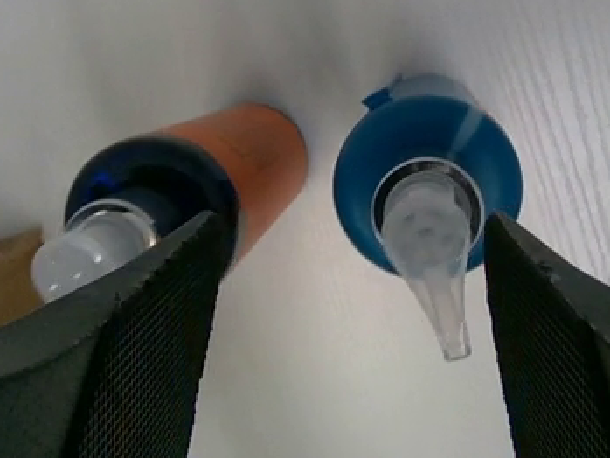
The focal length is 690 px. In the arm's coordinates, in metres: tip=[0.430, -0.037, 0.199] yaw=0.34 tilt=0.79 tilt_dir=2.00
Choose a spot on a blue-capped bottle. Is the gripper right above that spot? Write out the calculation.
Blue-capped bottle: pixel (427, 166)
Where the gripper would land: (365, 190)
Offset right in the image ≈ 0.017 m
Offset up in the image ≈ 0.010 m
Image right, in the arm's axes = (cos(yaw), sin(yaw)) = (cos(0.34), sin(0.34)) = (0.943, 0.333)
Image up, in the arm's axes = (-sin(yaw), cos(yaw)) = (-0.333, 0.943)
Move = offset right * image right + offset up * image up = 0.017 * (0.943, 0.333) + 0.010 * (-0.333, 0.943) = (0.013, 0.015) m
Goal = tip + move = (0.430, -0.037) + (0.013, 0.015) = (0.443, -0.022) m
Length of the move = sqrt(0.013^2 + 0.015^2) = 0.01985 m
Lined up (within 0.02 m)? 0.01985 < 0.02, so yes
